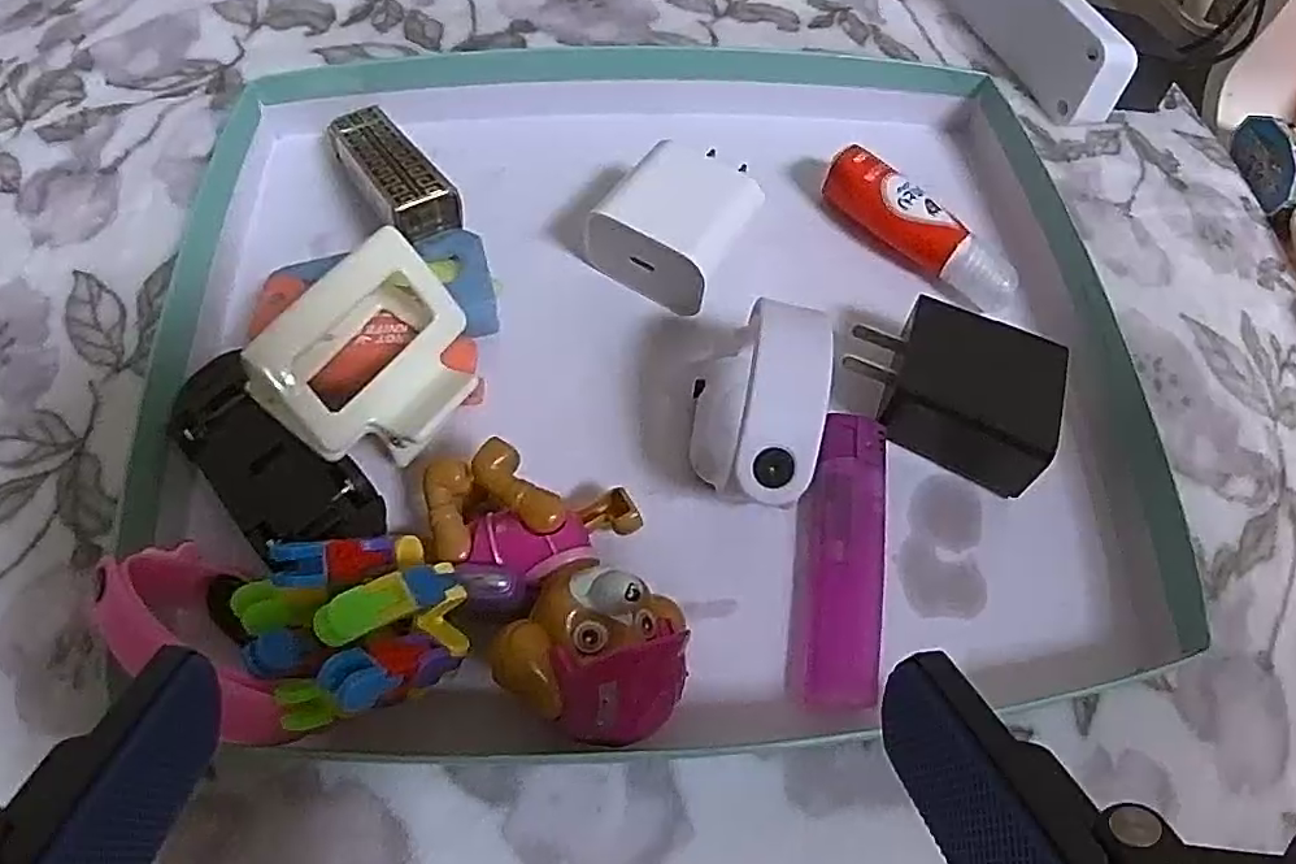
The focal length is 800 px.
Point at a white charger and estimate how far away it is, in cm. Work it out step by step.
Pixel: (677, 215)
Opposite edges: (614, 188), (726, 252)
Size in the image = sqrt((726 - 614)^2 + (252 - 188)^2) = 129 px
Real size: about 3.8 cm
Distance = focal length * real size / size in the image = 800 * 3.8 / 129 = 23.6 cm
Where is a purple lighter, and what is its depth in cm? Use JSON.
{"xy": [836, 613], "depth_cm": 18.6}
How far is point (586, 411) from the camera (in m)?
0.224
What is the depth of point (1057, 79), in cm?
27.9
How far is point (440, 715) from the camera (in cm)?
18.7
